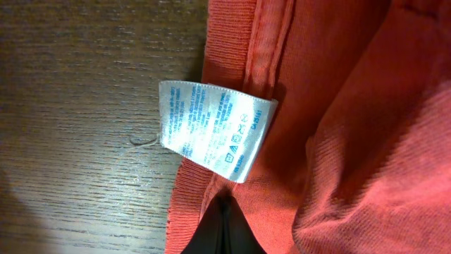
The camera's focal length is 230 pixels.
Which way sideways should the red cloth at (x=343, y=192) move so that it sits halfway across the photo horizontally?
Left

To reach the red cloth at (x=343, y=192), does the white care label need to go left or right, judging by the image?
Right

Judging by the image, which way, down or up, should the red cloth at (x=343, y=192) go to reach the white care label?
Up

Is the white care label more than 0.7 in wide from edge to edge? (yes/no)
Yes

